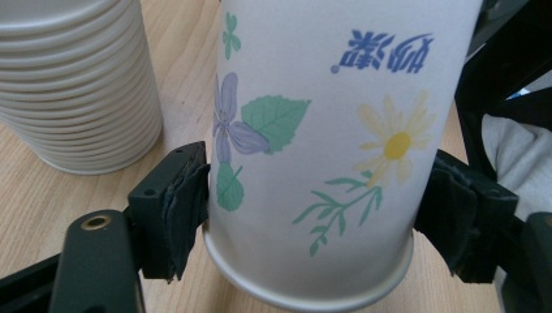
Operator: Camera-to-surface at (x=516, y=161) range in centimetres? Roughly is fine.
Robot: 23
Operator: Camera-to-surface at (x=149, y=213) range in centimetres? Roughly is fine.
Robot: 7
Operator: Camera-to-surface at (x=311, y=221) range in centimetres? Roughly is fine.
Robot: 7
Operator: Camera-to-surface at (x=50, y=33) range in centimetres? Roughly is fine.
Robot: 9
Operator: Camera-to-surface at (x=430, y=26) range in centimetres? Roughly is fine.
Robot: 5
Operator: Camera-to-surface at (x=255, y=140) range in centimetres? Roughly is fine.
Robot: 6
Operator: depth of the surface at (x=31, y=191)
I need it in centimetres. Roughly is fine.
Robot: 15
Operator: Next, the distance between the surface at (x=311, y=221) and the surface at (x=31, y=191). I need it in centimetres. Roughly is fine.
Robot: 16
